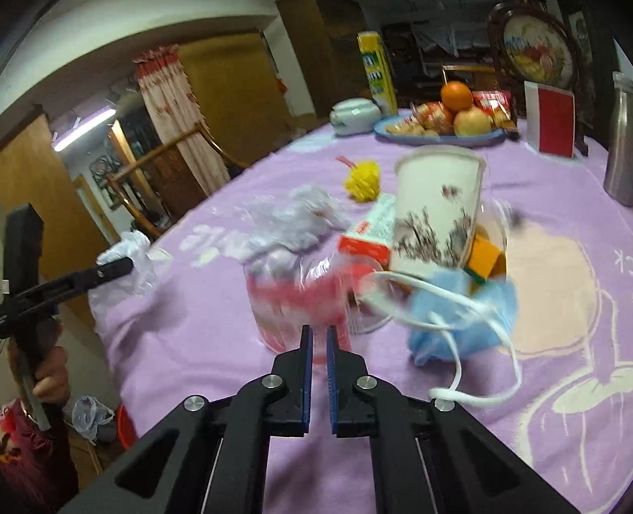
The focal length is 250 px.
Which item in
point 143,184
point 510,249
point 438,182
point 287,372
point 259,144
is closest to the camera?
point 287,372

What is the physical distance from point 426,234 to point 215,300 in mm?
206

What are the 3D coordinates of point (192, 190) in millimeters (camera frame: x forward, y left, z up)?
(1072, 593, 323)

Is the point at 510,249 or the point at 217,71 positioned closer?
the point at 510,249

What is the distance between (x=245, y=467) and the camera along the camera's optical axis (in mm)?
40

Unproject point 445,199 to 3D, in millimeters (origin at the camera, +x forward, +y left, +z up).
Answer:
(135, -78, 36)

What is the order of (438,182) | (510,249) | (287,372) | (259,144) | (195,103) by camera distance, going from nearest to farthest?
(287,372), (438,182), (510,249), (195,103), (259,144)

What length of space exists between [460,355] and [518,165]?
1.236 ft

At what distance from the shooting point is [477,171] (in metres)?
0.125

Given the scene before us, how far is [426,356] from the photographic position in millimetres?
112

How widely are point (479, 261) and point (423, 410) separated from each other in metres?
0.101

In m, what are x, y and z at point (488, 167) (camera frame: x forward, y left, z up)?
(0.303, -0.262, 0.141)

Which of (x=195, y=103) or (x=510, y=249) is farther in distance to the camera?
(x=195, y=103)

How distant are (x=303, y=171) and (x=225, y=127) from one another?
181.2 cm

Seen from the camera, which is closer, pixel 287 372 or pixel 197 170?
pixel 287 372

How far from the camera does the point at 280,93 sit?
7.331ft

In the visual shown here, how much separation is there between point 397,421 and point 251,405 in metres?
0.042

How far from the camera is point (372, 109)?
0.565 m

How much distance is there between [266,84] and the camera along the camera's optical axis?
2.060 meters

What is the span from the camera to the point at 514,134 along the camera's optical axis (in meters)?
0.400

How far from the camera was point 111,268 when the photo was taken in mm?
181

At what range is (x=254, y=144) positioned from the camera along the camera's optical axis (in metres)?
2.130

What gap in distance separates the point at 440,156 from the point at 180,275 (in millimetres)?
322
